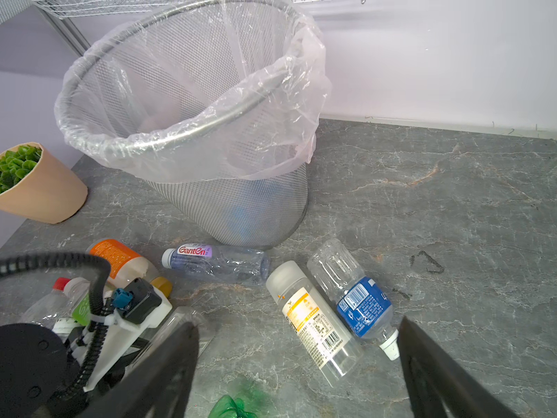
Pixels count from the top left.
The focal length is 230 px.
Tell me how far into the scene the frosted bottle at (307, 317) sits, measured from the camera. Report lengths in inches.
12in
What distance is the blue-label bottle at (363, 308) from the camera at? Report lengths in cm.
30cm
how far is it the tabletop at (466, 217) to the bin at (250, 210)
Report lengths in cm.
37cm
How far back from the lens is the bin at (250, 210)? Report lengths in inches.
12in
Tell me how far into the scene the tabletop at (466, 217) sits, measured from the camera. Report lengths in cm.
38cm
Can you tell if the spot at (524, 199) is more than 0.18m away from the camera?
yes
